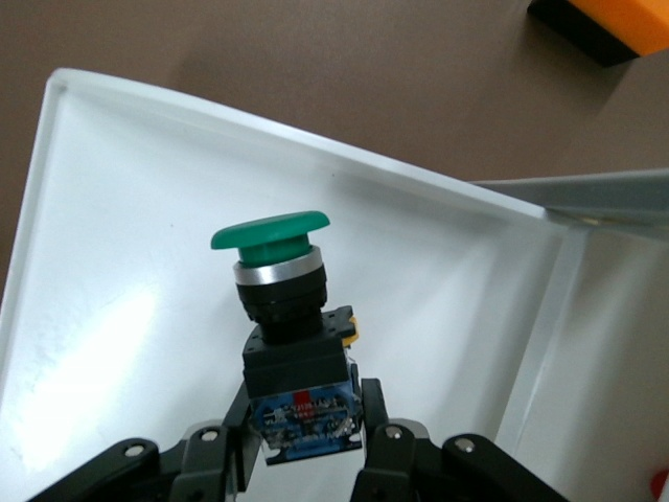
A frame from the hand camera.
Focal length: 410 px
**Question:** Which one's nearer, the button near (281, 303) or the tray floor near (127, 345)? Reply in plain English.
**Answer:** From the camera's viewpoint, the closer of the button near (281, 303) and the tray floor near (127, 345) is the button.

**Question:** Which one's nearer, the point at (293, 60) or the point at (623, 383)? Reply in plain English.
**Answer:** From the camera's viewpoint, the closer of the point at (293, 60) and the point at (623, 383) is the point at (623, 383).

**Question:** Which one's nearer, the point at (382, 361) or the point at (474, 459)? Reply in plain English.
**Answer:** From the camera's viewpoint, the closer of the point at (382, 361) and the point at (474, 459) is the point at (474, 459).

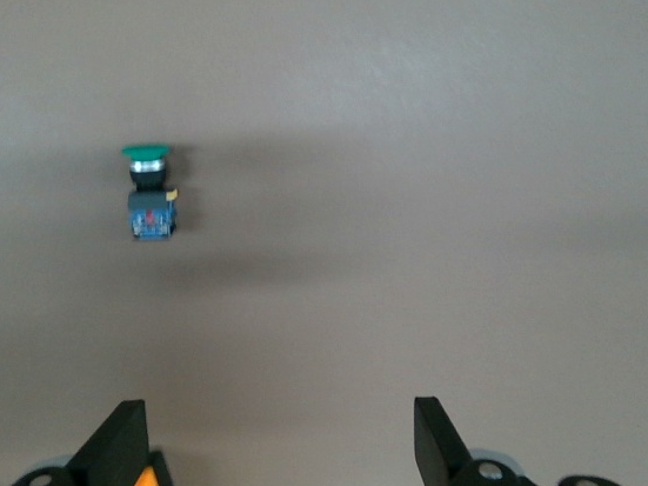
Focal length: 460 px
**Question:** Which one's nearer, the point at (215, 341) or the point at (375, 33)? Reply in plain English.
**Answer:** From the camera's viewpoint, the closer of the point at (215, 341) and the point at (375, 33) is the point at (375, 33).

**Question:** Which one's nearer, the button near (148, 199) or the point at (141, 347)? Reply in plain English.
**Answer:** From the camera's viewpoint, the closer of the button near (148, 199) and the point at (141, 347) is the button near (148, 199).

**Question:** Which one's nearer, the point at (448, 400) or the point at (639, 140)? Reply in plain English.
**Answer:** From the camera's viewpoint, the closer of the point at (448, 400) and the point at (639, 140) is the point at (639, 140).

